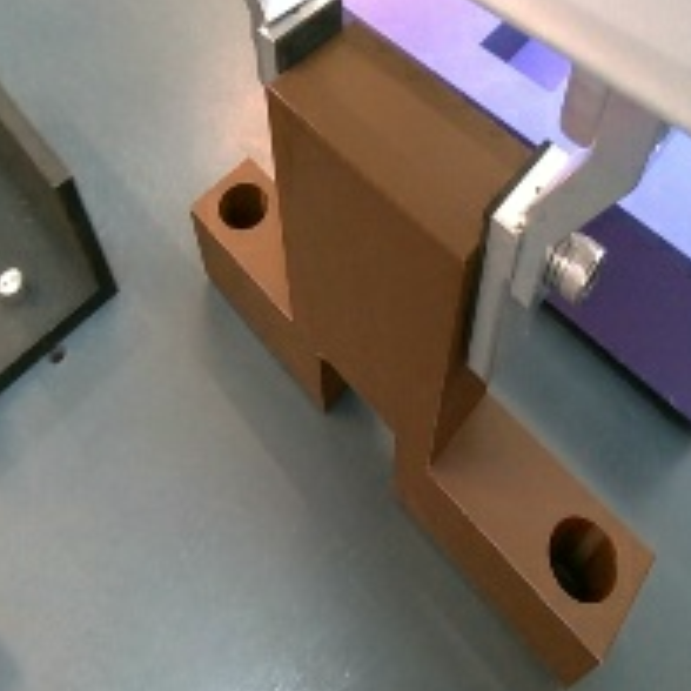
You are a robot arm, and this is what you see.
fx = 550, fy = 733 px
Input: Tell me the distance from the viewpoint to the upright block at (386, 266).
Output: Roughly 5.1 in
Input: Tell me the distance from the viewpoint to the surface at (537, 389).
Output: Roughly 8.4 in
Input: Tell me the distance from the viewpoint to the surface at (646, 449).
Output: Roughly 7.9 in
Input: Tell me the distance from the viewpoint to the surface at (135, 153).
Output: Roughly 10.7 in
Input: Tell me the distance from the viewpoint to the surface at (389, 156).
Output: Roughly 4.8 in
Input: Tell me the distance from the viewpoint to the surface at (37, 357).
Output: Roughly 8.7 in
